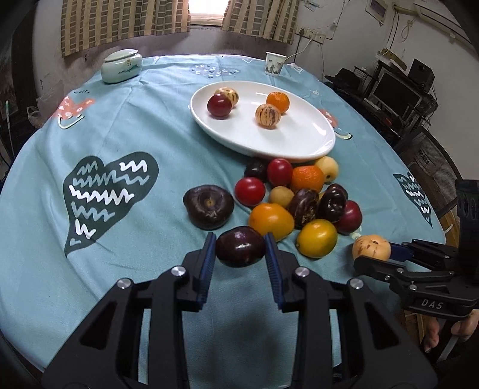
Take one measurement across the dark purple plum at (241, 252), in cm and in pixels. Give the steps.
Actual span ≈ 2.7 cm
Endpoints: (233, 228), (246, 266)
Span in the image = √((246 - 233)² + (266 - 228)²) = 40 px
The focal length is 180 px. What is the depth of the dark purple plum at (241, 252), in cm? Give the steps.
Depth = focal length × actual span / span in the image = 180 × 2.7 / 40 = 12.2 cm
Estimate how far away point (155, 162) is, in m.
0.217
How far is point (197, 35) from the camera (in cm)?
82.8
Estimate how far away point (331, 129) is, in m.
0.295
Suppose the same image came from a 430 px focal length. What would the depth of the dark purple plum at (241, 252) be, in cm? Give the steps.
Depth = focal length × actual span / span in the image = 430 × 2.7 / 40 = 29.0 cm
